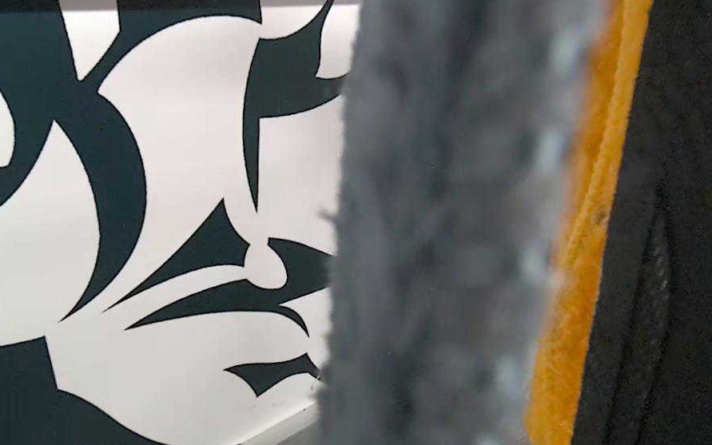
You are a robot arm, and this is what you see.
Q: From where the camera sits, does the spot at column 283, row 342 lie nearer than the spot at column 37, row 200?
A: no
Q: Kindly provide the distance between the spot at column 95, row 388 and the spot at column 283, row 342. I need it in inches. Digits only.
A: 6.9
Q: What distance is the spot at column 136, row 156 from the camera at? I need it in inches. Digits only.
A: 13.9
Q: Of the two, the spot at column 118, row 133 and the spot at column 302, row 107, which is closest to the camera?
A: spot at column 118, row 133
Q: How far away does the spot at column 95, row 388 sit from the point where this was shot? I need it in inches. Digits only.
A: 15.7
Q: So how far is the spot at column 302, row 107 from the spot at column 136, row 156? I need it in inches. Digits only.
A: 5.2
Q: Camera distance of the spot at column 37, row 113? I need it in inches. Digits only.
A: 12.1
Q: What's the 3D distance the spot at column 37, row 113 to the spot at column 118, row 133? I need it in inches. Digits only.
A: 1.8
